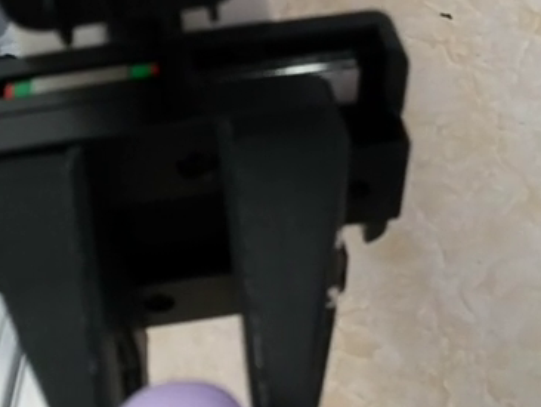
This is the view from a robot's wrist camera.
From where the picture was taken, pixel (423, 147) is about 507 mm away.
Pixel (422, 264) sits 449 mm from the camera.
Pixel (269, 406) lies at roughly 109 mm from the camera.
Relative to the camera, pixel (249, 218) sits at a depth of 121 mm.
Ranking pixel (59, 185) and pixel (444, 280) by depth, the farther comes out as pixel (444, 280).
